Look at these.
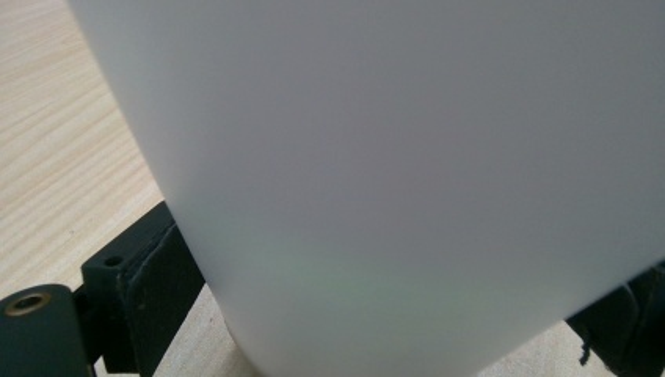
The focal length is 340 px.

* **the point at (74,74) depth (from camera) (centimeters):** 20.2
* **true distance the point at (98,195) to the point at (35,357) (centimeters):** 11.4
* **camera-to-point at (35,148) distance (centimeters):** 16.1
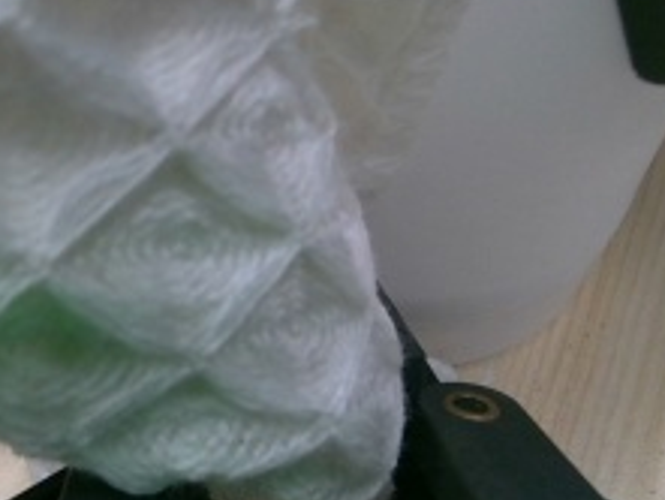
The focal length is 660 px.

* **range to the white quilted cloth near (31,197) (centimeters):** 4.6
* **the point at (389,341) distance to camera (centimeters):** 6.9
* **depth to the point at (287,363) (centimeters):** 5.9
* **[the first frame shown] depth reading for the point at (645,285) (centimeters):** 5.9
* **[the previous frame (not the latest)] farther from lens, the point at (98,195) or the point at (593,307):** point at (98,195)
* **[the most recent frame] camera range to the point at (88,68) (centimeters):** 4.5
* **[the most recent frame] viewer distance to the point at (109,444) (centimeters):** 5.7
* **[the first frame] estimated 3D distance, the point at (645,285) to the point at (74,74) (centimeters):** 26.7
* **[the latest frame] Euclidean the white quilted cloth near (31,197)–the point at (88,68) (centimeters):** 1.0
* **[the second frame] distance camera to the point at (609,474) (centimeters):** 12.8
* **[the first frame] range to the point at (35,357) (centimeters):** 4.8
